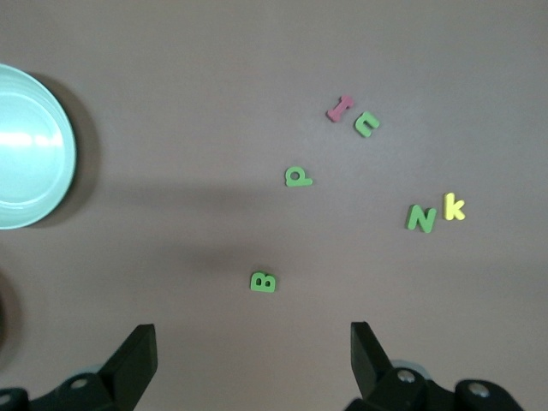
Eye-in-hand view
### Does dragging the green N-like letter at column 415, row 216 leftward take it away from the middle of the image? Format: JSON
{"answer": "no"}

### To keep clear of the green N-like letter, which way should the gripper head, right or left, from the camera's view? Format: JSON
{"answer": "left"}

